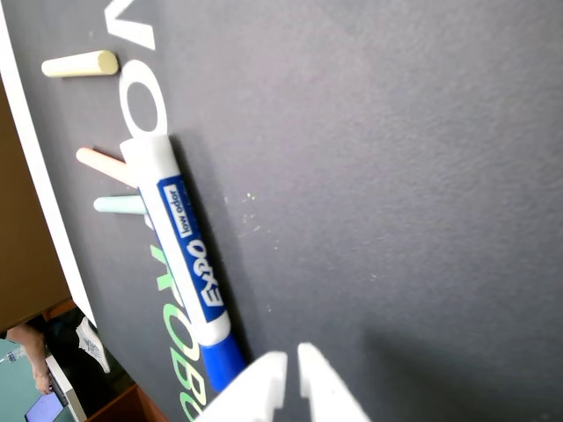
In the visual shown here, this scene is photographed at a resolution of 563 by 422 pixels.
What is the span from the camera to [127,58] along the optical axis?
0.131 m

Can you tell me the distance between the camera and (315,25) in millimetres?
74

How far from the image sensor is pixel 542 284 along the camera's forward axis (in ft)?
0.201

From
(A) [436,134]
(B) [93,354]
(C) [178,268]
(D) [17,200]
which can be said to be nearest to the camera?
(A) [436,134]

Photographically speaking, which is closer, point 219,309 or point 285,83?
point 285,83

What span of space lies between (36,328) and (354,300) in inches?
64.46

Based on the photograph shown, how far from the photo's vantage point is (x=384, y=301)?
8.6cm

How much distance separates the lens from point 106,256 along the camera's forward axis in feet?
0.794

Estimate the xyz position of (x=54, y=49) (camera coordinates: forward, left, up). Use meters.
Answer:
(0.179, 0.134, 0.099)

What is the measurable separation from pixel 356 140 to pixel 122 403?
5.559 feet

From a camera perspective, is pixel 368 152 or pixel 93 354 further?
pixel 93 354

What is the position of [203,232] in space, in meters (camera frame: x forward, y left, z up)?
(0.136, 0.034, -0.008)

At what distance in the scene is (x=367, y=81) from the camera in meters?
0.070

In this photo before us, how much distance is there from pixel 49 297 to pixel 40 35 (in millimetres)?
390

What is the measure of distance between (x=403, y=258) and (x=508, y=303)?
0.077 feet

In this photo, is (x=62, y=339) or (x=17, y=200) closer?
(x=17, y=200)

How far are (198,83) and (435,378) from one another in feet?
0.387

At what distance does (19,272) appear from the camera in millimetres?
405

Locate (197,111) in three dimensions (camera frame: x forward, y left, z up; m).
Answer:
(0.112, 0.030, 0.038)

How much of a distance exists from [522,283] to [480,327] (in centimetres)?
1.5

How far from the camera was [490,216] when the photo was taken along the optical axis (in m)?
0.063

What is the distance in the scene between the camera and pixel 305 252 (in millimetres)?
100

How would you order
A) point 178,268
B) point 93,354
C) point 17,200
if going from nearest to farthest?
point 178,268, point 17,200, point 93,354
